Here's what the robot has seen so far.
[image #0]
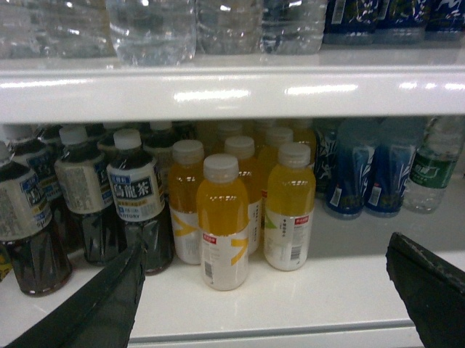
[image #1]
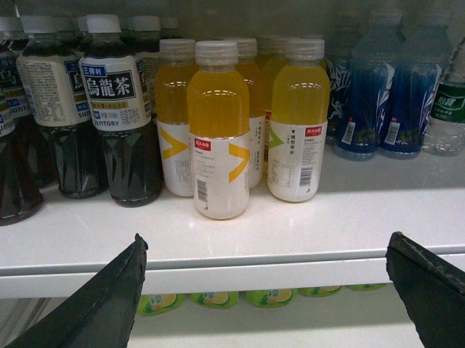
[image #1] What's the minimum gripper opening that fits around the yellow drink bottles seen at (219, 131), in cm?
I'd estimate 6.0 cm.
